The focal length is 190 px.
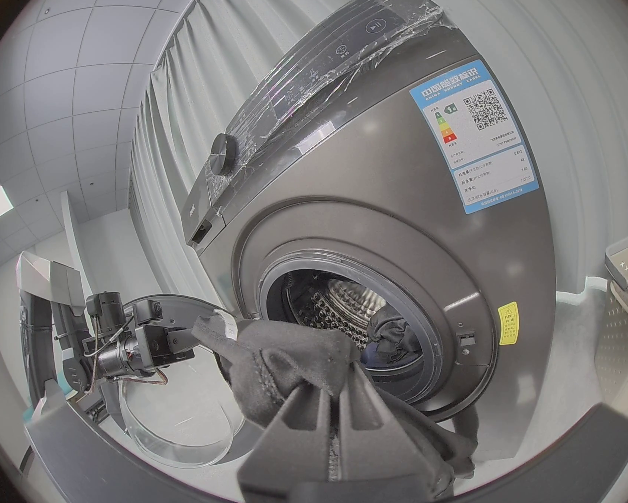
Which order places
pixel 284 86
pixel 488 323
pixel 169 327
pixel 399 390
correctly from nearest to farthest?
pixel 488 323
pixel 284 86
pixel 399 390
pixel 169 327

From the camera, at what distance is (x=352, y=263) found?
0.697 feet

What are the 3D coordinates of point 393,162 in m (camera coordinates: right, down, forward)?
(0.066, -0.076, 0.146)

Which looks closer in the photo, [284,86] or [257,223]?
[284,86]

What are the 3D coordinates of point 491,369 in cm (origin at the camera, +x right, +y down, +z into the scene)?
(20.7, 14.1, 14.8)

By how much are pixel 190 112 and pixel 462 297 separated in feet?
5.128

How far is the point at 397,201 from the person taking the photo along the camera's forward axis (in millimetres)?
158

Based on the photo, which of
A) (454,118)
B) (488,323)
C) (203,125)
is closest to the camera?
(454,118)

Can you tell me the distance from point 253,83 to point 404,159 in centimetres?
99.9

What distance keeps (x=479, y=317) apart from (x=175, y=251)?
5.914ft

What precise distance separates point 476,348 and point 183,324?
488 mm

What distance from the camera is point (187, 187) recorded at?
1.163 metres

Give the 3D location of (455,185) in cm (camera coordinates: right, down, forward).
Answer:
(11.1, -5.3, 12.4)

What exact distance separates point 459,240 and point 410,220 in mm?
47

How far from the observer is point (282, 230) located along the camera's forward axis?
0.258m

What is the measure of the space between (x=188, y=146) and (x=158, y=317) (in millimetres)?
1187

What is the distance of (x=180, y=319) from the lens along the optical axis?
34.0 cm

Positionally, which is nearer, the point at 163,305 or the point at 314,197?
the point at 314,197

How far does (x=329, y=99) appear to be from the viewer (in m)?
0.149

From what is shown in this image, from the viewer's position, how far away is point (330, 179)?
185 mm

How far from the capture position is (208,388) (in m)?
1.101

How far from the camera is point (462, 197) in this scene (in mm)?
125

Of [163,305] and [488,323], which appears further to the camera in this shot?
[163,305]
